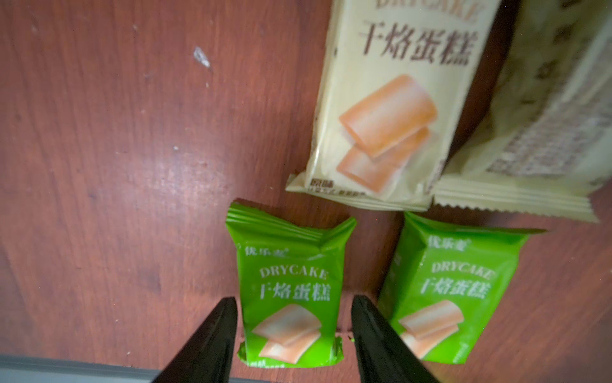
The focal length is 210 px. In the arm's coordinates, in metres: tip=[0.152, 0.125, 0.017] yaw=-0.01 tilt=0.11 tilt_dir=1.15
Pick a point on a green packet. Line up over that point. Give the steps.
Green packet: pixel (288, 291)
Spot straight below the gripper: (299, 312)
Gap right in the picture ≈ -0.005 m
Gap up in the picture ≈ 0.015 m
Picture right, in the arm's axes = (cos(yaw), sin(yaw)) = (cos(-0.01), sin(-0.01)) = (1.000, -0.010)
Picture up, in the arm's axes = (-sin(yaw), cos(yaw)) = (0.010, 1.000)
Move = gap right × picture right + gap up × picture up = -0.005 × (1.000, -0.010) + 0.015 × (0.010, 1.000) = (-0.005, 0.015) m
Target = tip + move = (0.152, 0.125) + (-0.005, 0.015) = (0.147, 0.140) m
Distance to move = √((-0.005)² + 0.015²) = 0.016 m
Lined up before the move (within 0.02 m)? 0.016 < 0.02, so yes
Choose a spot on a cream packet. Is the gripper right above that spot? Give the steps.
Cream packet: pixel (390, 109)
Spot straight below the gripper: (299, 312)
Gap right in the picture ≈ 0.024 m
Gap up in the picture ≈ 0.079 m
Picture right, in the arm's axes = (cos(yaw), sin(yaw)) = (cos(-0.01), sin(-0.01)) = (1.000, -0.010)
Picture up, in the arm's axes = (-sin(yaw), cos(yaw)) = (0.010, 1.000)
Move = gap right × picture right + gap up × picture up = 0.024 × (1.000, -0.010) + 0.079 × (0.010, 1.000) = (0.025, 0.079) m
Target = tip + move = (0.152, 0.125) + (0.025, 0.079) = (0.177, 0.204) m
Distance to move = √(0.025² + 0.079²) = 0.083 m
Lined up (within 0.02 m)? 0.083 ≥ 0.02, so no
